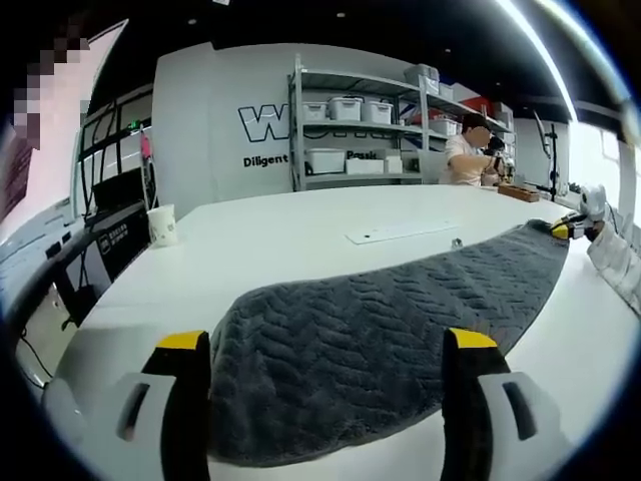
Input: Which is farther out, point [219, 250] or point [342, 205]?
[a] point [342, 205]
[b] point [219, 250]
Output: [a] point [342, 205]
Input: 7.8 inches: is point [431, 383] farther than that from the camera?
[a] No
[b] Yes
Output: [a] No
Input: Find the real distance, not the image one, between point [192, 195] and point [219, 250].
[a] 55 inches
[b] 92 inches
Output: [b] 92 inches
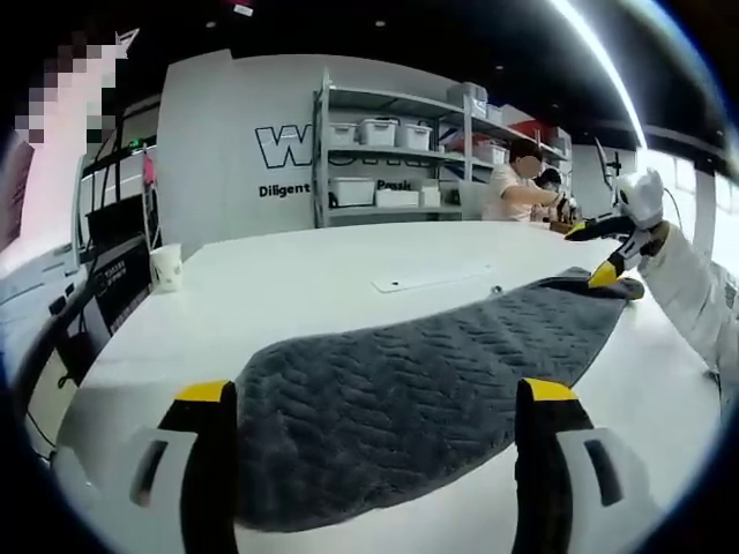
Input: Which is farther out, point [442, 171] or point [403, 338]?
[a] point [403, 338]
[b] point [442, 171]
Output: [b] point [442, 171]
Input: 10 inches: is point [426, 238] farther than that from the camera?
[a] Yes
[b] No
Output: [a] Yes
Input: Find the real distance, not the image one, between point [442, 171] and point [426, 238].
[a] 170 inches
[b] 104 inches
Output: [b] 104 inches
